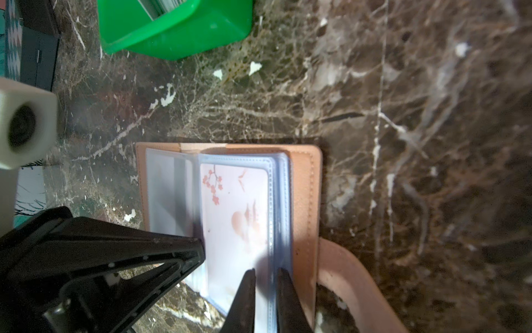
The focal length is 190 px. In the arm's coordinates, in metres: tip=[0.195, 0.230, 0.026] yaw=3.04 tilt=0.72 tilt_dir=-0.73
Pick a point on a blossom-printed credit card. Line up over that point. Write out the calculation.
Blossom-printed credit card: pixel (236, 207)
Going straight down, the gripper lands at: (262, 279)
Error right in the picture ≈ -0.017 m
Error up in the picture ≈ 0.032 m
Picture right, in the arm's axes = (cos(yaw), sin(yaw)) = (cos(3.04), sin(3.04)) = (-0.995, 0.101)
Picture up, in the arm's axes = (-sin(yaw), cos(yaw)) = (-0.101, -0.995)
Move = error right × picture right + error up × picture up = -0.017 × (-0.995, 0.101) + 0.032 × (-0.101, -0.995) = (0.014, -0.034) m
Goal = tip + move = (0.195, 0.230) + (0.014, -0.034) = (0.209, 0.196) m
Distance to move = √(0.014² + (-0.034)²) = 0.037 m
Lined up already (within 0.02 m)? 0.037 ≥ 0.02, so no
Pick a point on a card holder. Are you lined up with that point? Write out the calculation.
Card holder: pixel (305, 195)
Going straight down, the gripper lands at: (262, 279)
Error right in the picture ≈ 0.019 m
Error up in the picture ≈ 0.041 m
Picture right, in the arm's axes = (cos(yaw), sin(yaw)) = (cos(3.04), sin(3.04)) = (-0.995, 0.101)
Picture up, in the arm's axes = (-sin(yaw), cos(yaw)) = (-0.101, -0.995)
Move = error right × picture right + error up × picture up = 0.019 × (-0.995, 0.101) + 0.041 × (-0.101, -0.995) = (-0.023, -0.039) m
Goal = tip + move = (0.195, 0.230) + (-0.023, -0.039) = (0.172, 0.191) m
Distance to move = √((-0.023)² + (-0.039)²) = 0.045 m
Lined up (within 0.02 m)? 0.045 ≥ 0.02, so no
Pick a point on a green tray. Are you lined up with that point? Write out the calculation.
Green tray: pixel (172, 37)
Going straight down, the gripper lands at: (262, 279)
Error right in the picture ≈ -0.045 m
Error up in the picture ≈ 0.116 m
Picture right, in the arm's axes = (cos(yaw), sin(yaw)) = (cos(3.04), sin(3.04)) = (-0.995, 0.101)
Picture up, in the arm's axes = (-sin(yaw), cos(yaw)) = (-0.101, -0.995)
Move = error right × picture right + error up × picture up = -0.045 × (-0.995, 0.101) + 0.116 × (-0.101, -0.995) = (0.033, -0.120) m
Goal = tip + move = (0.195, 0.230) + (0.033, -0.120) = (0.228, 0.110) m
Distance to move = √(0.033² + (-0.120)²) = 0.124 m
Lined up (within 0.02 m)? 0.124 ≥ 0.02, so no
